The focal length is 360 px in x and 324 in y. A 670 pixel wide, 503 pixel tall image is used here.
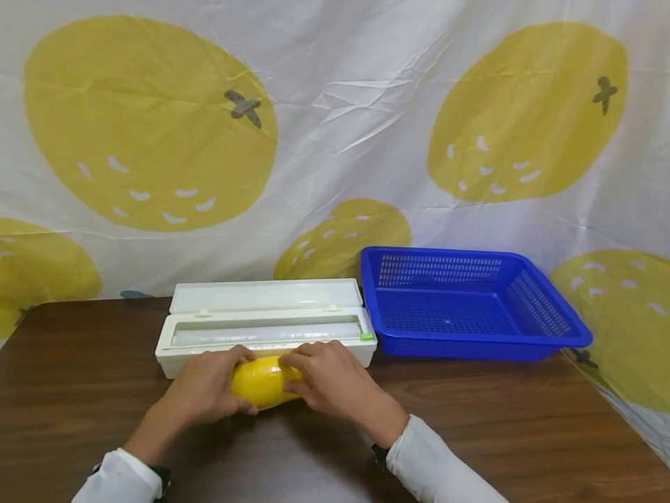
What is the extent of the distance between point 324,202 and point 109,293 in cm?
45.0

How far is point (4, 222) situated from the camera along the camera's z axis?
1.651 ft

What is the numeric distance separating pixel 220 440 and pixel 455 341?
1.340 ft

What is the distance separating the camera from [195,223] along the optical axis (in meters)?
0.579

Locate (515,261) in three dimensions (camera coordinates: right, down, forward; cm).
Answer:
(37.1, 2.3, 77.3)

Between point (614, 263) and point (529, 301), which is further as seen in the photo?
point (529, 301)

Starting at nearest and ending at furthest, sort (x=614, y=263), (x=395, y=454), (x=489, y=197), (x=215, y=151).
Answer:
(x=395, y=454)
(x=215, y=151)
(x=614, y=263)
(x=489, y=197)

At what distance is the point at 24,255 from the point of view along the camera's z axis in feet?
1.797

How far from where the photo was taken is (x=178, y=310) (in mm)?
585

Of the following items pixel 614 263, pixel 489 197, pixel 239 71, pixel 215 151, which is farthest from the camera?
pixel 489 197

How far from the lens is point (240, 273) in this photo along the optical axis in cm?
70.7

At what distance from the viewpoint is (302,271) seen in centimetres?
76.3

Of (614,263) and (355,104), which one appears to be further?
(614,263)

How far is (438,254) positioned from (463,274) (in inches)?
3.35

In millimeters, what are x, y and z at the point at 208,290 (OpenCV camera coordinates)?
(-228, 77, 633)

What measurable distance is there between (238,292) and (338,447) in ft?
1.040

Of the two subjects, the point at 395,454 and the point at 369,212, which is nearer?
the point at 395,454

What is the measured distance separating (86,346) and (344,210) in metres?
0.525

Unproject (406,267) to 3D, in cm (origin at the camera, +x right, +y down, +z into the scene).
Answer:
(15.3, 3.7, 78.2)

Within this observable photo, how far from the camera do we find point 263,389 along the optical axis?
50.2 centimetres

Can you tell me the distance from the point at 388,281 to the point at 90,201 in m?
0.580

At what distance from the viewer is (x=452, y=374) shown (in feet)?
2.084

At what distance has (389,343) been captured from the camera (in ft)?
2.070
